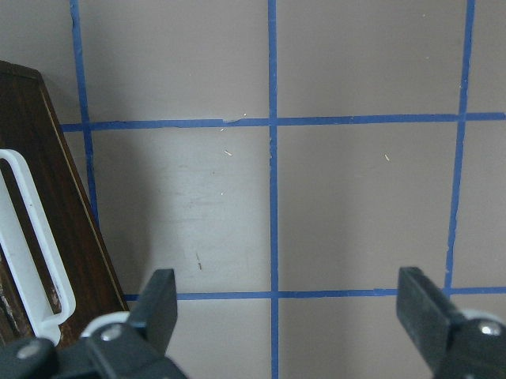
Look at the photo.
Operator: How much should the hand move in the plane perpendicular to the gripper's axis to point right at the white handle?
Robot: Left: 20.6 centimetres, then down: 11.3 centimetres.
Operator: Approach-axis distance from fingertips to the white handle, please.
Robot: About 14.4 centimetres.
